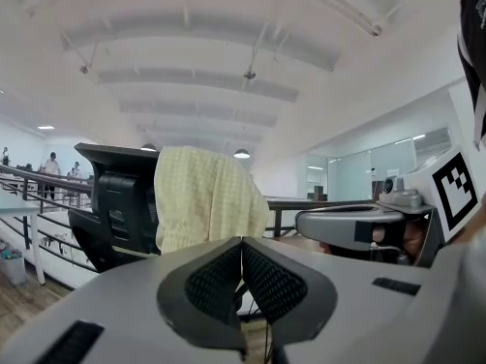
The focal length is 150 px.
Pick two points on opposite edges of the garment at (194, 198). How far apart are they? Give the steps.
True span ~ 12.1 cm
Edge pixels: (155, 200), (264, 196)
Span in the image = sqrt((264 - 155)**2 + (200 - 196)**2) = 109 px
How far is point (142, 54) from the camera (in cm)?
223.7
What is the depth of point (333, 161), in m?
4.422
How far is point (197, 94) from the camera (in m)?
3.499
